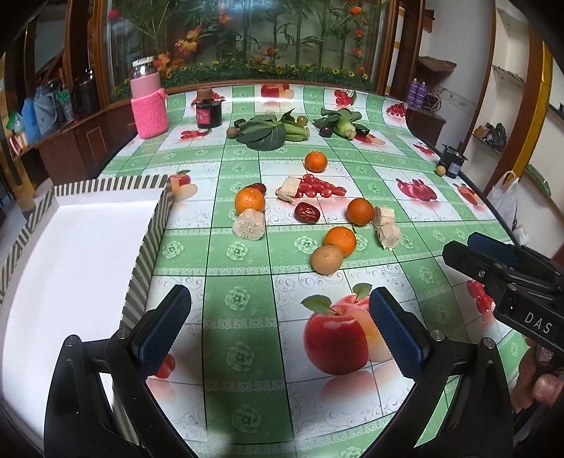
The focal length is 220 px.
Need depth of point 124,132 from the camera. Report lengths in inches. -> 39.6 in
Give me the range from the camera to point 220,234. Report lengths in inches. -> 8.6 in
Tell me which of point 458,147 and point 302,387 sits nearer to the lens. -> point 302,387
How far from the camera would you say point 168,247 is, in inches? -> 7.9 in
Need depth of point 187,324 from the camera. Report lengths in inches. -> 5.9 in
